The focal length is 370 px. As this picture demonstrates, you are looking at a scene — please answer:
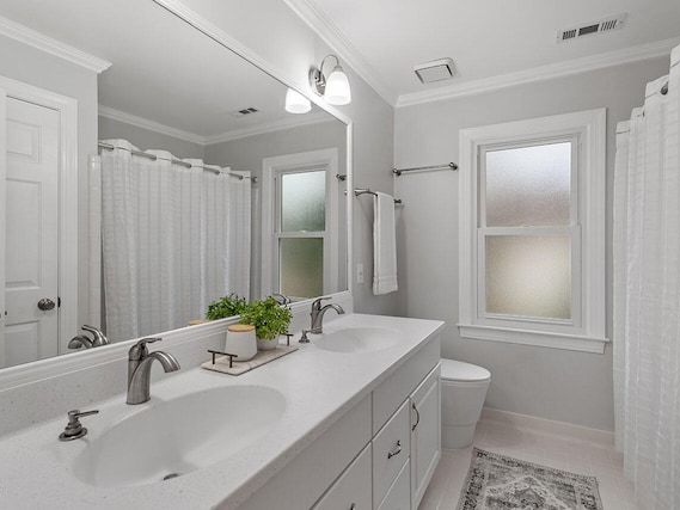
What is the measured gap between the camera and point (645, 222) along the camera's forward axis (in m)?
1.54

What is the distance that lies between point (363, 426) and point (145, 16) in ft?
4.45

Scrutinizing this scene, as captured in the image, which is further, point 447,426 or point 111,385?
point 447,426

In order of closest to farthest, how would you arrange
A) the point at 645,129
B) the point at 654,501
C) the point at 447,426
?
the point at 654,501 → the point at 645,129 → the point at 447,426

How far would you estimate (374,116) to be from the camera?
8.37 ft

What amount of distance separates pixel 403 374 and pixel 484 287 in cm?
147

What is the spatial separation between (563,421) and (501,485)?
0.78 m

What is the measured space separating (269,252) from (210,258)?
0.32m

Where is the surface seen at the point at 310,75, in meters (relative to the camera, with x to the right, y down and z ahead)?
(-0.15, -0.89, 1.85)

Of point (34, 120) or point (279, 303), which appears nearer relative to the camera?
point (34, 120)

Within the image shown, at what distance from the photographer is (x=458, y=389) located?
217 centimetres

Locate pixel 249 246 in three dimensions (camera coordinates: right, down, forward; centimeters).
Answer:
(-36, -3, 150)

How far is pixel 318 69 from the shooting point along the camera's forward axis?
6.28 ft

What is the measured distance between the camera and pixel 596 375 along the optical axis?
2.29m

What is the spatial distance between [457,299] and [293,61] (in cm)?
186

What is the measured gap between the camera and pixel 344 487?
963mm

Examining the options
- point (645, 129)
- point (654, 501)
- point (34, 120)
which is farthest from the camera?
point (645, 129)

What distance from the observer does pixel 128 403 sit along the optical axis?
0.93 metres

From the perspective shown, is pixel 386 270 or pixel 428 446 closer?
pixel 428 446

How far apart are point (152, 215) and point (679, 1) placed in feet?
8.08

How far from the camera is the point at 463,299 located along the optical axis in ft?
8.65

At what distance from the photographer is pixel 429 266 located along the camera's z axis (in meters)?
2.76

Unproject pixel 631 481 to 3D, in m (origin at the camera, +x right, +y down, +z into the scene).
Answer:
(1.49, 1.16, 1.90)
